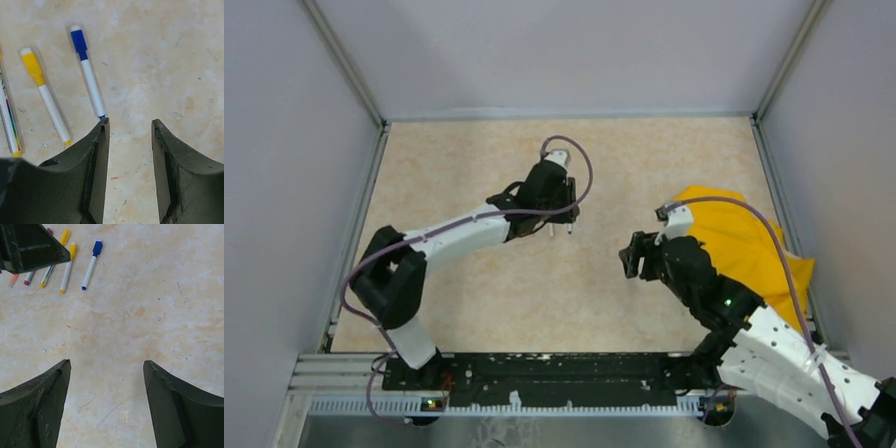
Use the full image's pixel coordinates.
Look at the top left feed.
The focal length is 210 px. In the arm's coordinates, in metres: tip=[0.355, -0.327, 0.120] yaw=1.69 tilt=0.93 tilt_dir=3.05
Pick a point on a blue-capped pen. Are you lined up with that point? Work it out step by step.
Blue-capped pen: at (89, 82)
Where the gripper would land, going straight down: (109, 116)
Error right in the picture ≈ -0.024 m
Error up in the picture ≈ 0.040 m
Picture right, in the arm's axes = (cos(yaw), sin(yaw)) = (cos(1.69), sin(1.69)) = (-0.119, 0.993)
Picture up, in the arm's axes = (-sin(yaw), cos(yaw)) = (-0.993, -0.119)
Move = error right × picture right + error up × picture up = -0.024 × (-0.119, 0.993) + 0.040 × (-0.993, -0.119) = (-0.037, -0.029) m
New position = tip + move = (0.355, -0.327) + (-0.037, -0.029) = (0.318, -0.356) m
Length of the move = √((-0.037)² + (-0.029)²) = 0.047 m
Lined up (within 0.02 m)? 0.047 ≥ 0.02, so no
